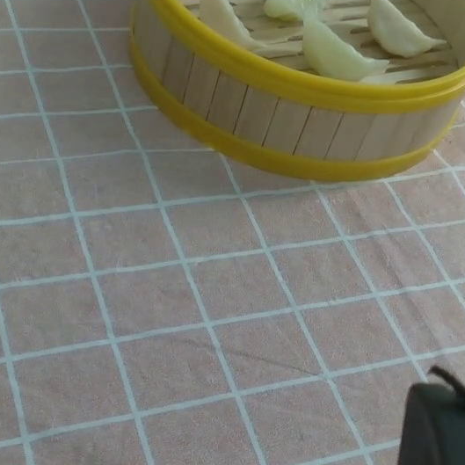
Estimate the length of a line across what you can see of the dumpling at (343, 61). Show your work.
True size: about 4.8 cm
Edge pixels: (302, 36), (367, 76)
Size in the image = sqrt((367 - 302)^2 + (76 - 36)^2) = 76 px
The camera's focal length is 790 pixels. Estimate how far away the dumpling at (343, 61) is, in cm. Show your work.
Distance = focal length * true size / size in the image = 790 * 4.8 / 76 = 49.9 cm
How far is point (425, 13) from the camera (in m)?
0.550
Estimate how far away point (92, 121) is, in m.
0.478
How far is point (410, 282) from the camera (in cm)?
45.3
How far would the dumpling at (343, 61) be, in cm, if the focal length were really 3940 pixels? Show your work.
Distance = focal length * true size / size in the image = 3940 * 4.8 / 76 = 248.8 cm
